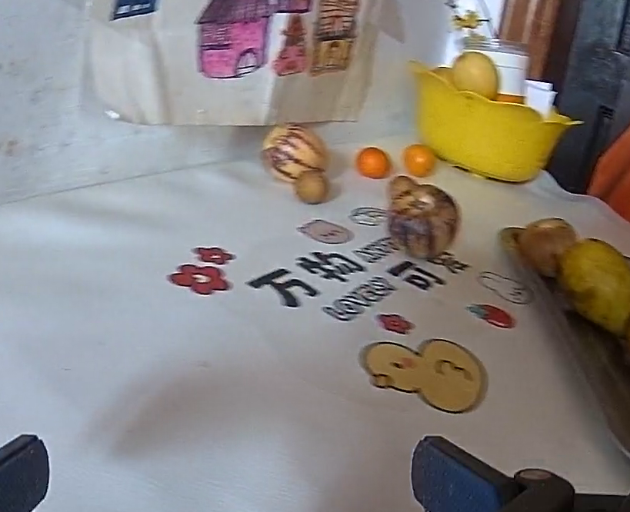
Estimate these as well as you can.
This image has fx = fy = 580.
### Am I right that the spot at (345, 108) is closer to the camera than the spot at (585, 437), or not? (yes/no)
No.

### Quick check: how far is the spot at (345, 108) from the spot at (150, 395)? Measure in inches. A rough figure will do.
18 in.

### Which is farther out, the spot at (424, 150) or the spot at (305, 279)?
The spot at (424, 150).

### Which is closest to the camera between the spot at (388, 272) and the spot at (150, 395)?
The spot at (150, 395).

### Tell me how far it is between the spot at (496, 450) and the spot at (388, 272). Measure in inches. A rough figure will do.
6 in.

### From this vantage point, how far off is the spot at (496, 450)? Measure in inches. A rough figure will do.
9 in.

